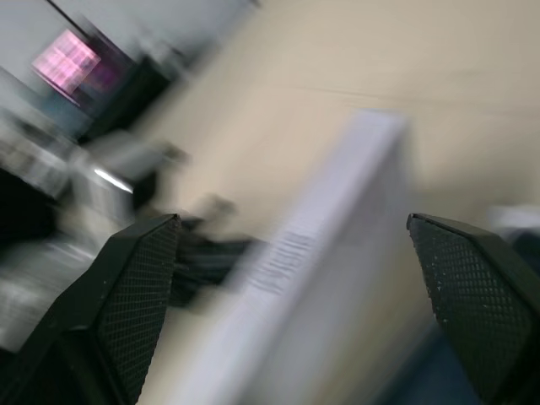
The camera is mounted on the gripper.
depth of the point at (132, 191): 7.4 in
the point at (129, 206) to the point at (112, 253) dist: 5.1 in
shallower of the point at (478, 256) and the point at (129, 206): the point at (478, 256)
